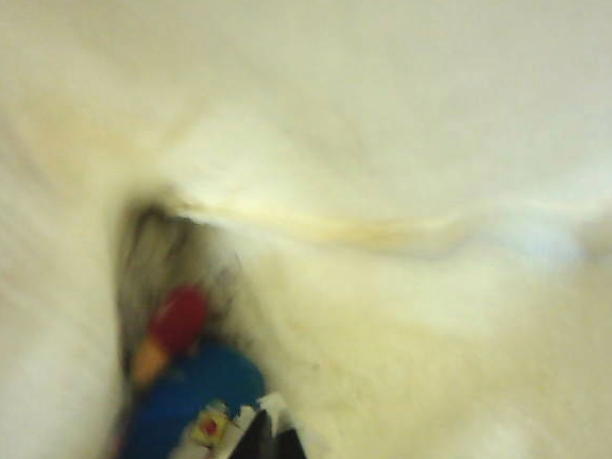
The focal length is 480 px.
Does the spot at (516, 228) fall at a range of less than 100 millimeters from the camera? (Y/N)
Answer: N
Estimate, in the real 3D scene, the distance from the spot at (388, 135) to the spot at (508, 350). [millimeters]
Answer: 139 millimeters
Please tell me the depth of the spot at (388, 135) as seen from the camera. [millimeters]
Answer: 292 millimeters
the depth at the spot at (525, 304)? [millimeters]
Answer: 260 millimeters
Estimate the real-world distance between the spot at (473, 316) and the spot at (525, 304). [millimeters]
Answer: 28 millimeters
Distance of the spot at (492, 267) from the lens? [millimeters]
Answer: 270 millimeters
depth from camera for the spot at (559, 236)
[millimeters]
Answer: 264 millimeters
